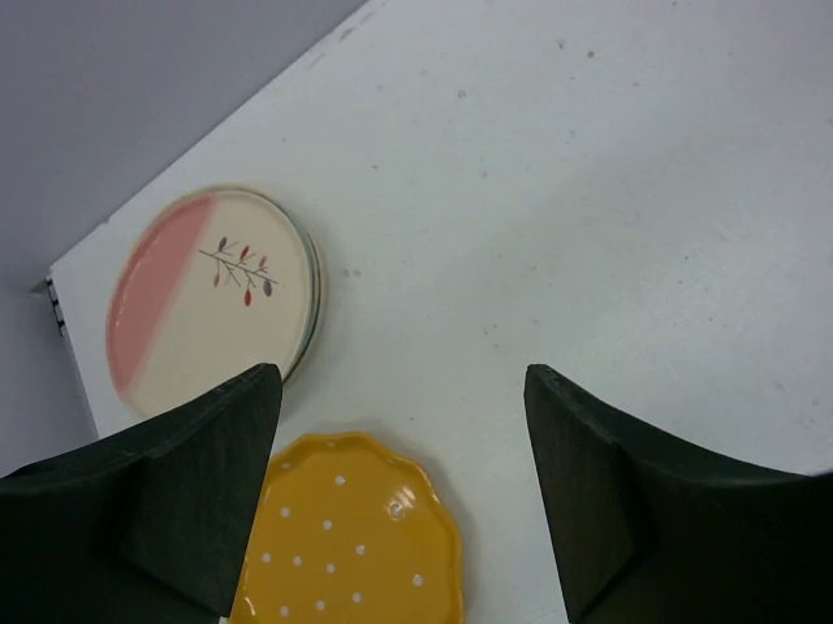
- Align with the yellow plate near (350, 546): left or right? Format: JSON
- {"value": "left"}
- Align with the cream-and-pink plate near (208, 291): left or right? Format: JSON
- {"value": "left"}
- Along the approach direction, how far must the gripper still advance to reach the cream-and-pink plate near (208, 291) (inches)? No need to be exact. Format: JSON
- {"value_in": 8}
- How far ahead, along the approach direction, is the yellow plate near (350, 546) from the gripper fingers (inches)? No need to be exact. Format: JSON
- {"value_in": 1}
